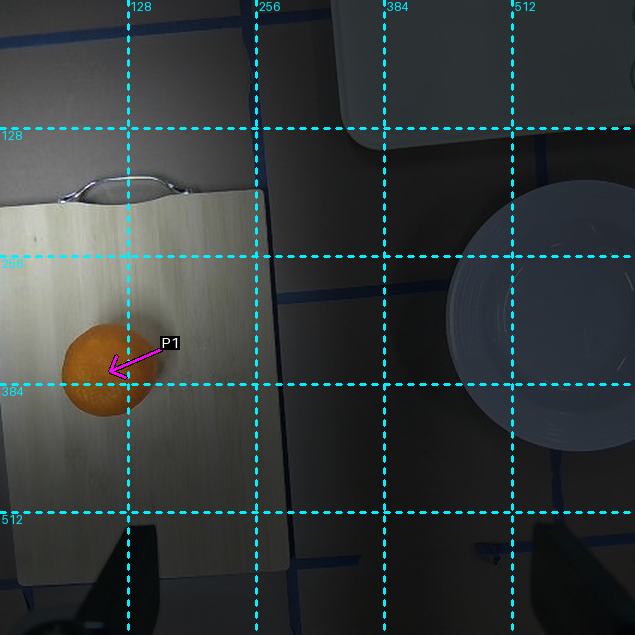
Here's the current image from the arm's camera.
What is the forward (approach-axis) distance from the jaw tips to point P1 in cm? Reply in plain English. Only counting the approach direction, point P1 is forward of the fingertip plane by 30.3 centimeters.
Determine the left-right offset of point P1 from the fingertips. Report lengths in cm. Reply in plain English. The left/right displacement of point P1 relative to the tool tip is 15.2 centimeters left.
